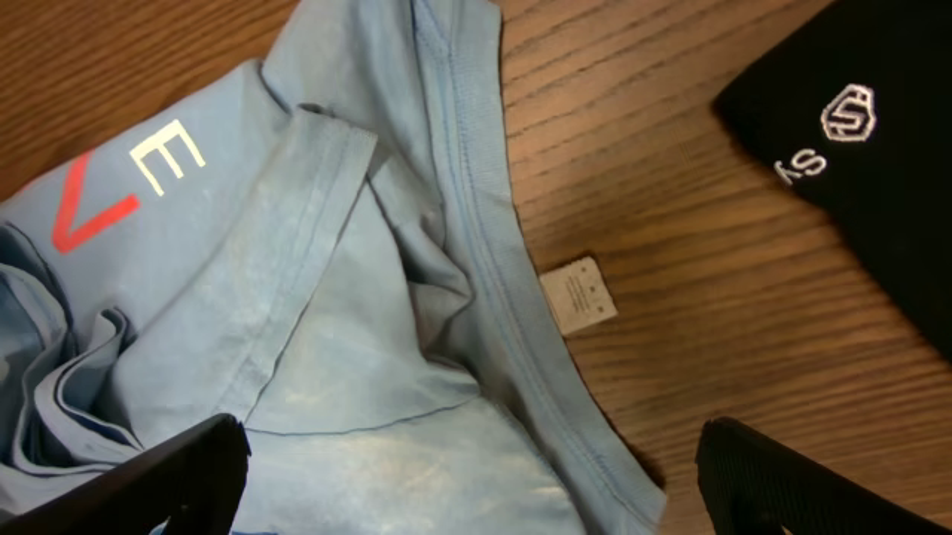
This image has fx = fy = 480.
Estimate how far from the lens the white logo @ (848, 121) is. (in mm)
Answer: 152 millimeters
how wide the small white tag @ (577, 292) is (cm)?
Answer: 2.3 centimeters
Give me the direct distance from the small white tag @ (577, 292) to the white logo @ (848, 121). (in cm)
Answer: 10.5 centimeters
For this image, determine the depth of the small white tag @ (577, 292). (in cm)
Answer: 19.7 centimeters
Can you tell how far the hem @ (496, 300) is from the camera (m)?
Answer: 0.204 meters
